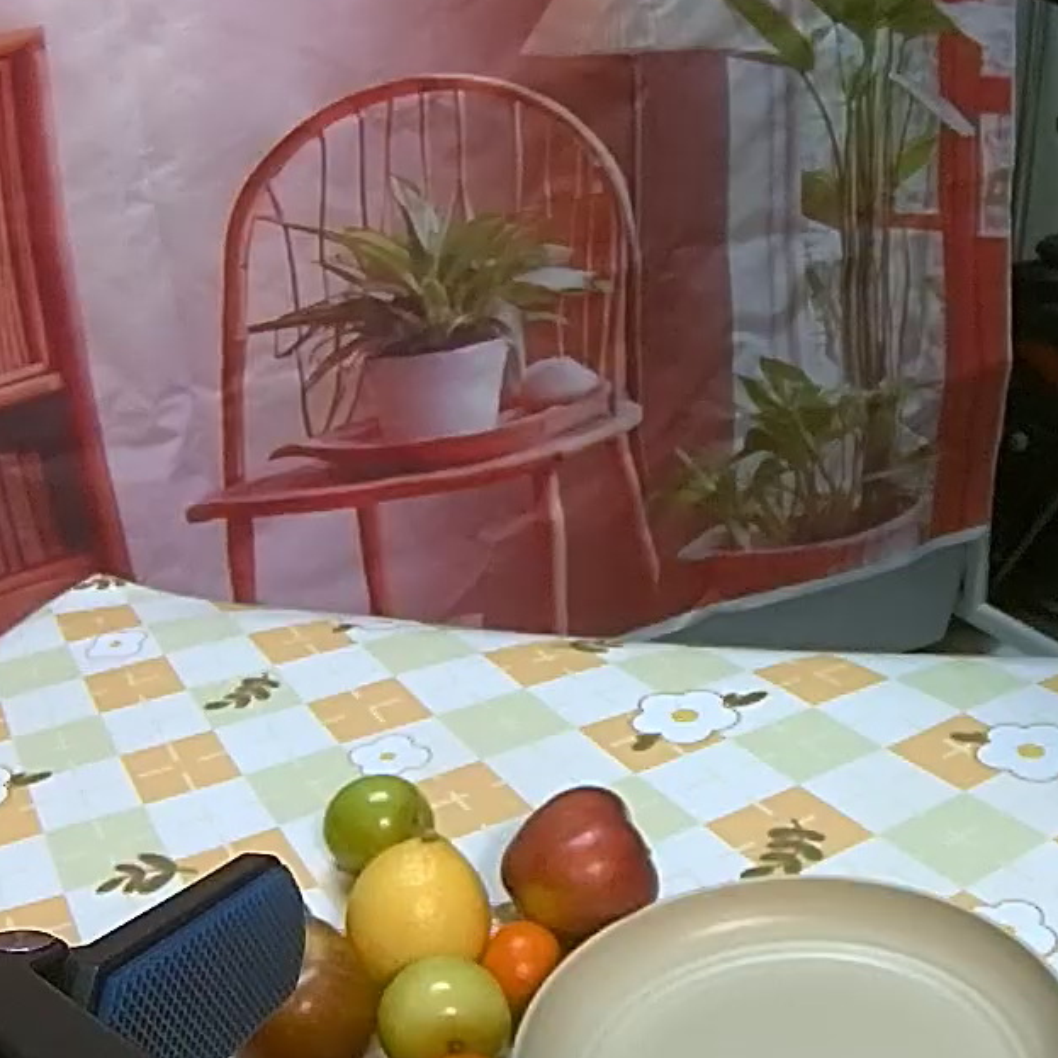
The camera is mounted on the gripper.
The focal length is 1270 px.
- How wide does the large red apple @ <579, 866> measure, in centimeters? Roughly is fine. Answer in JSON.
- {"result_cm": 5}
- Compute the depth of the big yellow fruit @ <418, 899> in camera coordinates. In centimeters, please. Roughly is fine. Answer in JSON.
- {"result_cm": 44}
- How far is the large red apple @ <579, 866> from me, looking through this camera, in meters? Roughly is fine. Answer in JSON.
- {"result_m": 0.47}
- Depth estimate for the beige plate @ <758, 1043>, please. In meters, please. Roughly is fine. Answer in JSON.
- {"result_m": 0.43}
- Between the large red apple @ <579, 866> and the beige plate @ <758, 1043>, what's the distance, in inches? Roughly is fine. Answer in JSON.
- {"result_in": 4}
